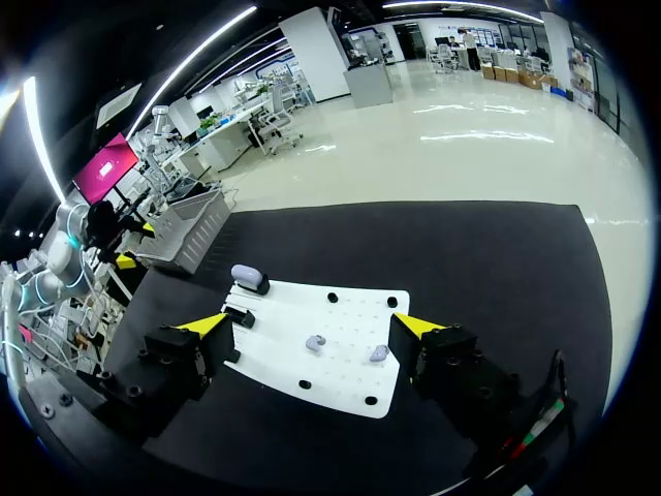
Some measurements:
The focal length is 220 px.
[request] Depth to the spot at column 176, row 296, please.
[reply] 17.1 inches
[request] How far into the scene is the white board located at column 341, row 376, counting from the camera?
[reply] 8.5 inches
[request] From the camera, how far is the spot at column 205, row 100?
[reply] 186.1 inches
[request] At what distance from the camera does the spot at column 446, row 191 appear?
[reply] 54.4 inches
[request] Estimate how far the spot at column 176, row 296 lies from the white board located at column 341, row 376 in the physical scene.
[reply] 16.9 inches
[request] distance camera the spot at column 325, row 322
[reply] 10.6 inches
